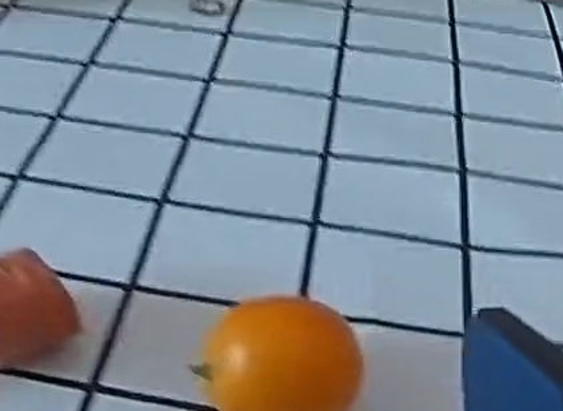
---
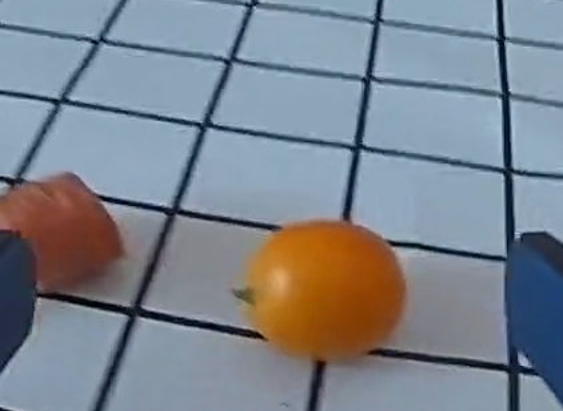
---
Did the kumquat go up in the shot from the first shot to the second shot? yes
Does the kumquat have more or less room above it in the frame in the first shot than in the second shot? more
